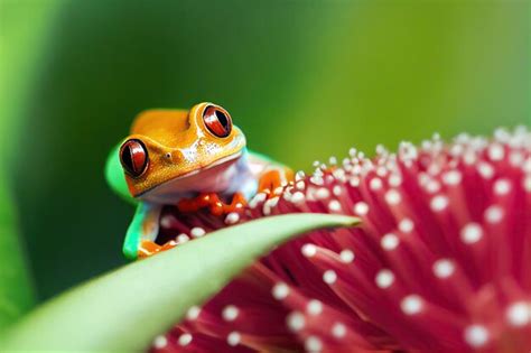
Q: I'd like the distance from the camera to the frog located at [186, 169].
A) 8.4 cm
B) 12.1 cm
C) 5.8 cm
D) 17.6 cm
A: D
